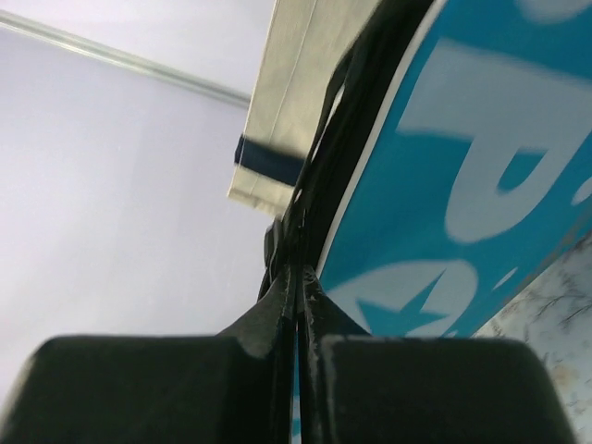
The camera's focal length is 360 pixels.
depth at the point at (262, 236):
99.8 cm
the point at (82, 158) depth (from camera):
90.7 cm
foreground pick, the point at (78, 305) vs the point at (332, 47):
the point at (332, 47)
sensor-to-point at (427, 117) distance:
12.3 cm
shallower of the point at (129, 294) and the point at (577, 246):
the point at (577, 246)
Euclidean the point at (427, 117)–the point at (577, 246):
22.2 cm
Euclidean the point at (78, 305)–the point at (262, 236):
50.5 cm
